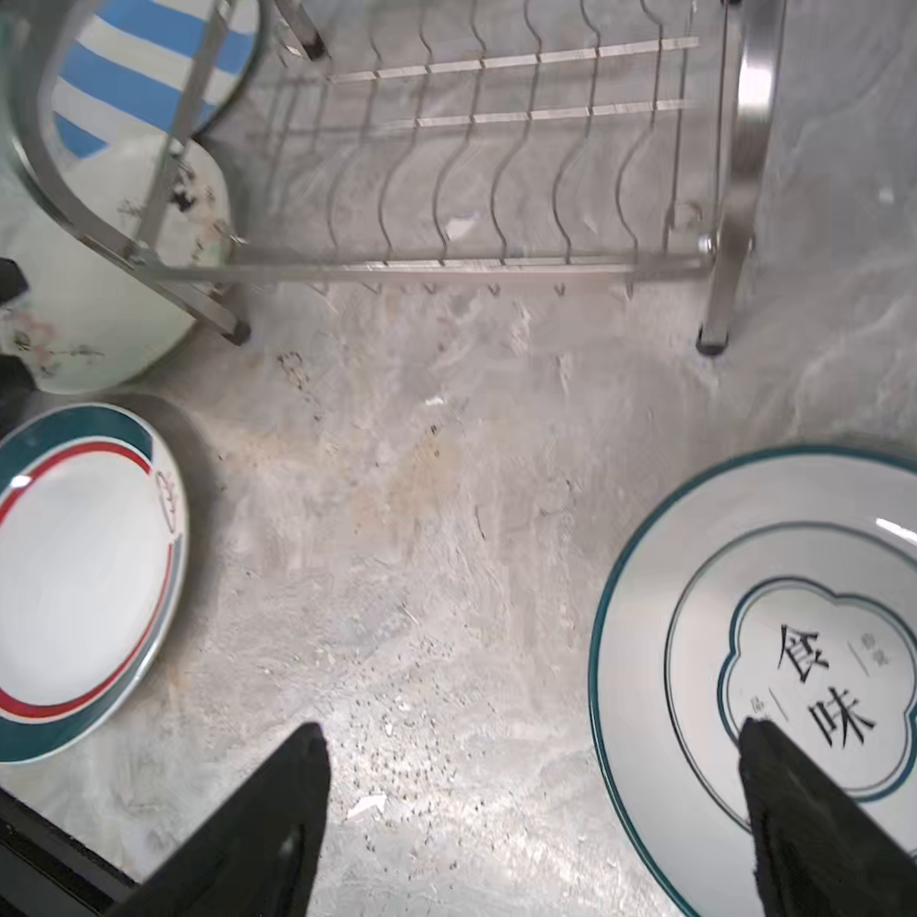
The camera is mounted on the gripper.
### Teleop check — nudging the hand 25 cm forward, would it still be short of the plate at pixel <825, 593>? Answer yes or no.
no

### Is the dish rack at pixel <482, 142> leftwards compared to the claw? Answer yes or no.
yes

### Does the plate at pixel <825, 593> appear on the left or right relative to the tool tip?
right

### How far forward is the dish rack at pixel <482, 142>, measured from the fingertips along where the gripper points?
13.3 in

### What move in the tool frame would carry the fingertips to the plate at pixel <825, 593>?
right by 5.5 in, down by 3.0 in, forward by 5.0 in

